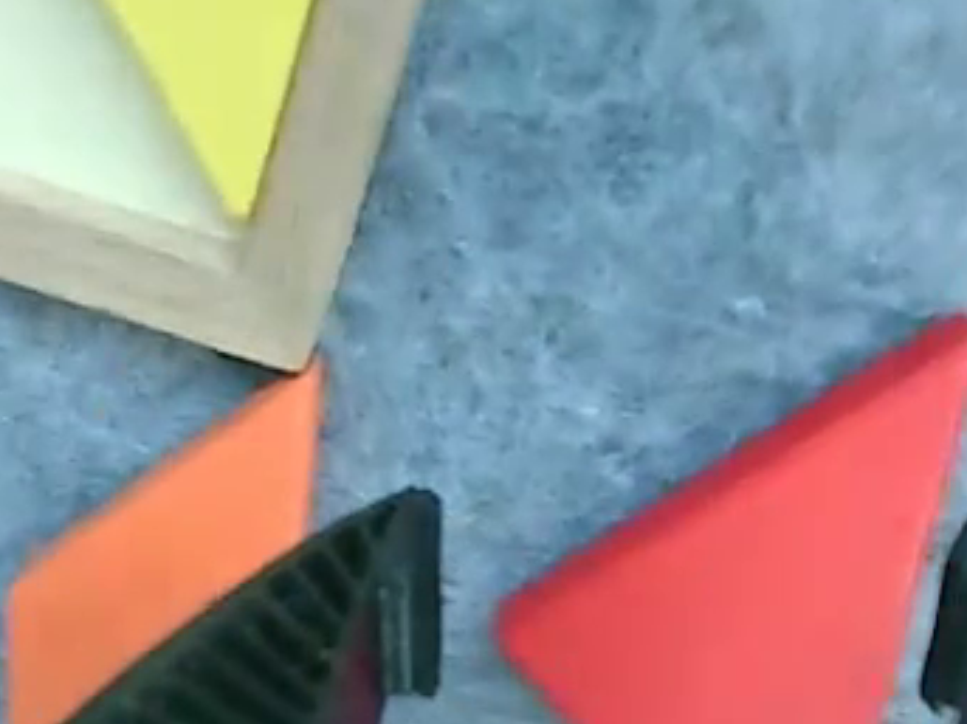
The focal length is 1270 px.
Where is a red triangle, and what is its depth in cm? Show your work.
Pixel: (717, 643)
Endpoints: (567, 558), (900, 645)
Apparent size = sqrt((900 - 567)**2 + (645 - 558)**2) = 344 px
Actual size ~ 4.0 cm
Depth = focal length * actual size / apparent size = 1270 * 4.0 / 344 = 14.8 cm
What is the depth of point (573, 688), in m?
0.15
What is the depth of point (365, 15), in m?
0.13
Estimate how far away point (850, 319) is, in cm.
14.4
